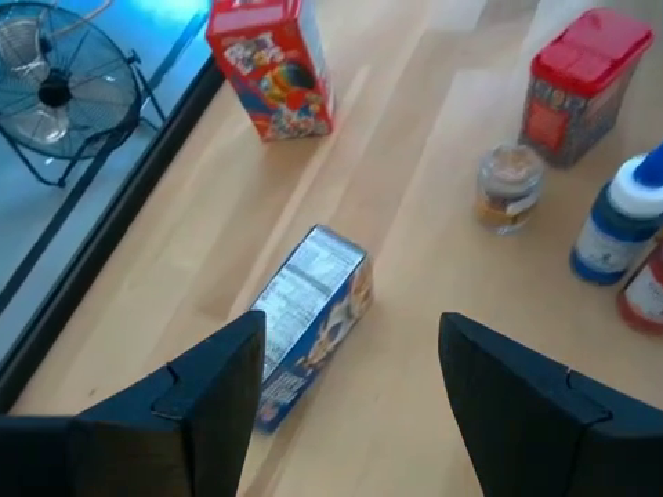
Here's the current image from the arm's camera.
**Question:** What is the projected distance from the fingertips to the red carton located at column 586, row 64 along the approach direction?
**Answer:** 200 mm

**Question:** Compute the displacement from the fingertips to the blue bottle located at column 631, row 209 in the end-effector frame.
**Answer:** right: 150 mm / up: 0 mm / forward: 119 mm

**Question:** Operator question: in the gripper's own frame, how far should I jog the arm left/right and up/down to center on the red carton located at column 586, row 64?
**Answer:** right: 160 mm / up: 72 mm

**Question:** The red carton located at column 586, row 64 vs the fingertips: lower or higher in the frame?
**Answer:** higher

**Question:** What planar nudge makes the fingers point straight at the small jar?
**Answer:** right: 119 mm / up: 10 mm

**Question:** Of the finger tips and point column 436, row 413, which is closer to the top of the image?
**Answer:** the finger tips

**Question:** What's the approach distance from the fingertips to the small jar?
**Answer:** 189 mm

